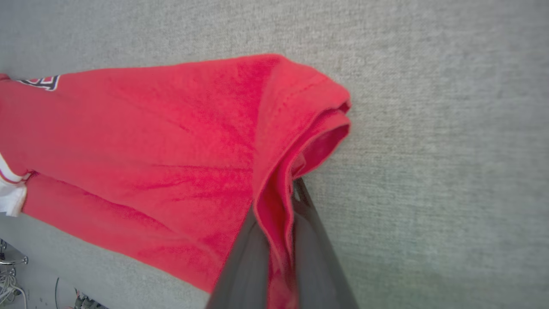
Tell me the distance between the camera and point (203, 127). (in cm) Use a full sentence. The distance from the camera to point (203, 127) comes out to 12.0 cm.
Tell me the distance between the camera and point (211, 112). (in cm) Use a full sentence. The distance from the camera to point (211, 112) comes out to 11.6 cm.
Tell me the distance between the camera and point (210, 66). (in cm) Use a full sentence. The distance from the camera to point (210, 66) comes out to 10.9 cm.
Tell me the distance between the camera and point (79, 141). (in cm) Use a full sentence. The distance from the camera to point (79, 141) comes out to 16.2 cm.
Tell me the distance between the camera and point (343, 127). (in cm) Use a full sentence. The distance from the camera to point (343, 127) comes out to 9.0 cm.
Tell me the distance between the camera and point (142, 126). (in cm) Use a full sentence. The distance from the camera to point (142, 126) comes out to 13.8 cm.
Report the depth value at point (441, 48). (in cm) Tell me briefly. The camera depth at point (441, 48) is 8.3 cm.
